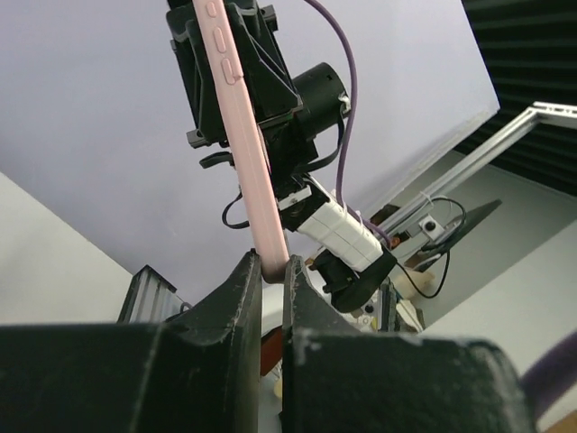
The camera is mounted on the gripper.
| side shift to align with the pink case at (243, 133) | 12 mm to the left. |
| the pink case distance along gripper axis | 31 mm. |
